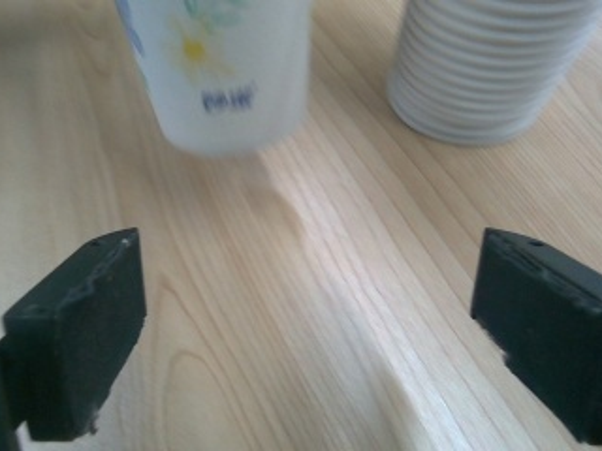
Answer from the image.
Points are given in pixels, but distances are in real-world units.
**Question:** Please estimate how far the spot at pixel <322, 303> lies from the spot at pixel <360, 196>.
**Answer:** Approx. 5.3 centimeters.

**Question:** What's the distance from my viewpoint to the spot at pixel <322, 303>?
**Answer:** Approx. 15.6 centimeters.

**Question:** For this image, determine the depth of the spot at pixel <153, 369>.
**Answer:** Approx. 14.3 centimeters.

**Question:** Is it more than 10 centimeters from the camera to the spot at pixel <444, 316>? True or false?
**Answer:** True.

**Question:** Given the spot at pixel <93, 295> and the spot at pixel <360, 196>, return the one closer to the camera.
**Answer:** The spot at pixel <93, 295>.

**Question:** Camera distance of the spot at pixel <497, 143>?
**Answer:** Approx. 19.8 centimeters.

